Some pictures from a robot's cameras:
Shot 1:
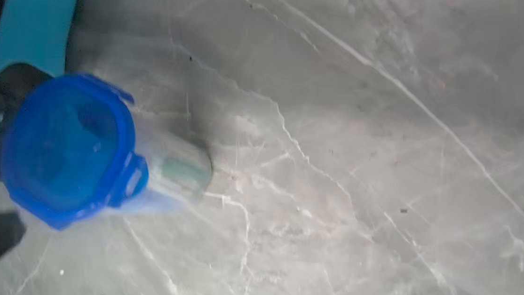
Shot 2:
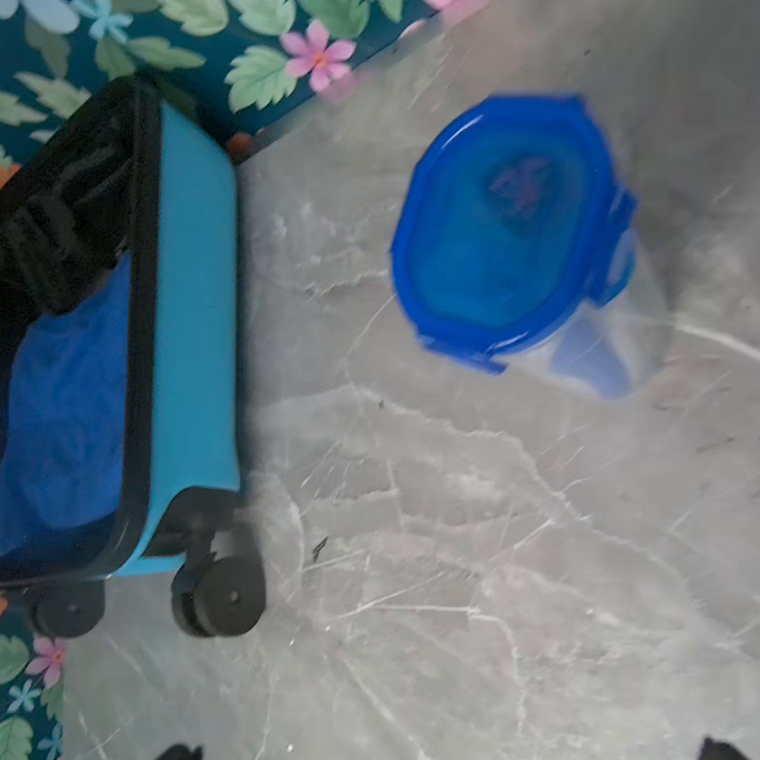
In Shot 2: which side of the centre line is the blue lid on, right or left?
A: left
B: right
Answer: B
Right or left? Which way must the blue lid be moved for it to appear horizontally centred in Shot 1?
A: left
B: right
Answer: B
